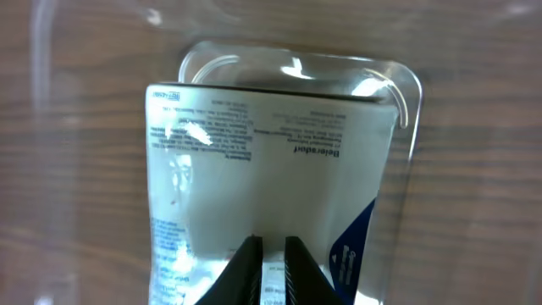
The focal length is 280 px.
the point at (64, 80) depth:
143 mm.
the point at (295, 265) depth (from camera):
71 mm.
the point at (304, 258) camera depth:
74 mm.
